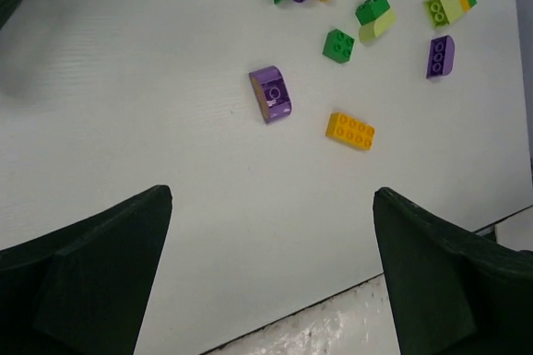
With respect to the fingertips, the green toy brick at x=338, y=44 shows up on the right side of the frame.
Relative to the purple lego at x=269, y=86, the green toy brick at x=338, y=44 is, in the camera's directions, 9 centimetres right, 6 centimetres up and 4 centimetres forward.
